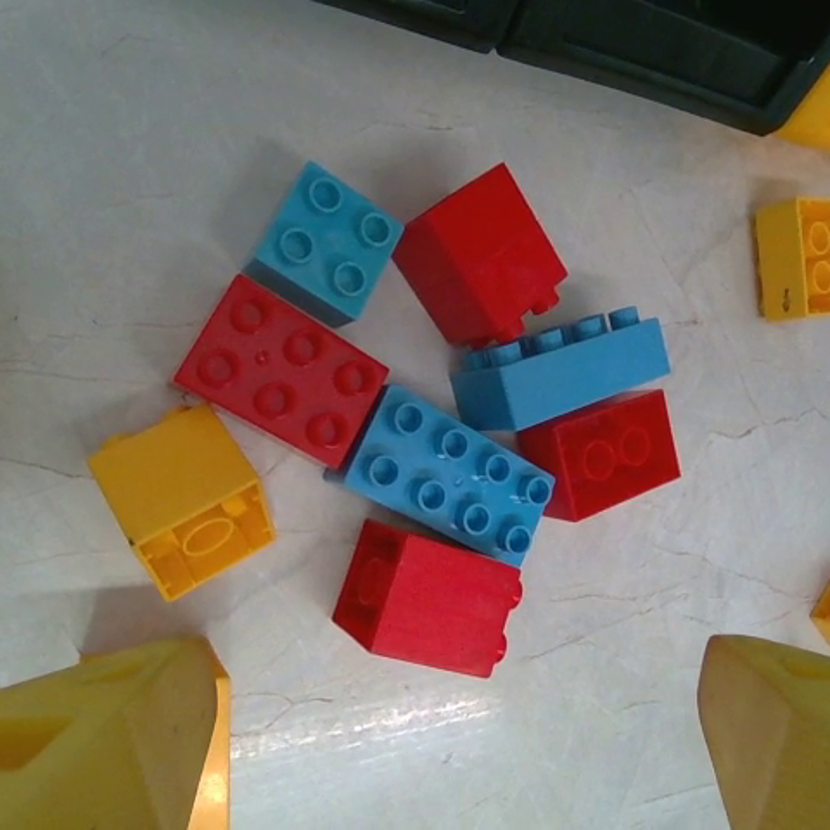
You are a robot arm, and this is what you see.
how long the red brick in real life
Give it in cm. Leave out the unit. 4.8
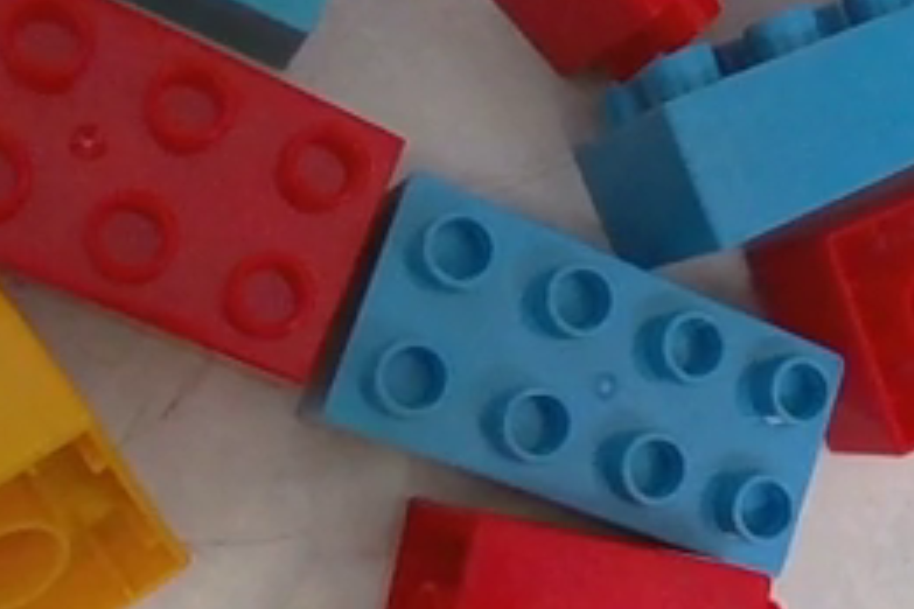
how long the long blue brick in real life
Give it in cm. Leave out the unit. 6.4
